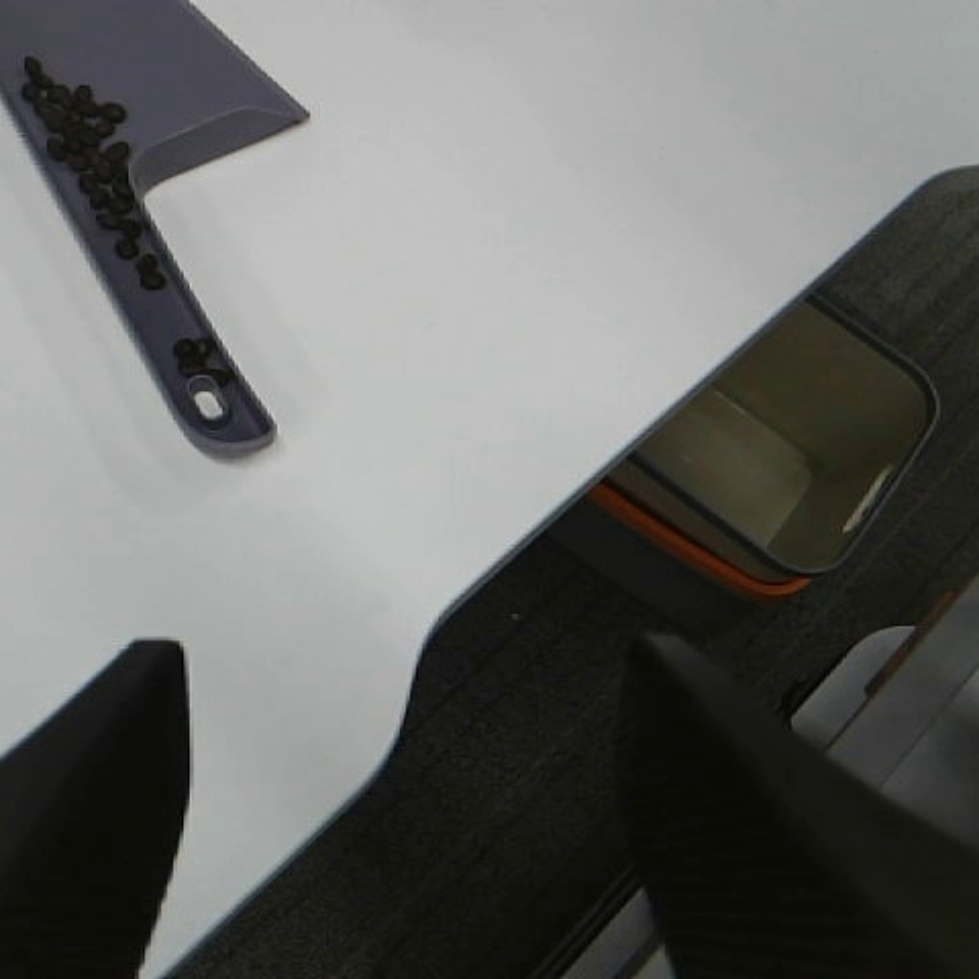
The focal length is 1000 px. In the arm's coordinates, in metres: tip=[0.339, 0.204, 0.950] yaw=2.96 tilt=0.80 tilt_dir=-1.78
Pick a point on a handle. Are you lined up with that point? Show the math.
Handle: pixel (200, 359)
Spot straight below the gripper: (350, 891)
Offset right in the picture ≈ -0.068 m
Offset up in the picture ≈ 0.173 m
Picture right, in the arm's axes = (cos(yaw), sin(yaw)) = (cos(2.96), sin(2.96)) = (-0.984, 0.181)
Picture up, in the arm's axes = (-sin(yaw), cos(yaw)) = (-0.181, -0.984)
Move = offset right × picture right + offset up × picture up = -0.068 × (-0.984, 0.181) + 0.173 × (-0.181, -0.984) = (0.036, -0.183) m
Goal = tip + move = (0.339, 0.204) + (0.036, -0.183) = (0.375, 0.021) m
Distance to move = √(0.036² + (-0.183)²) = 0.187 m
Lined up (within 0.02 m)? 0.187 ≥ 0.02, so no
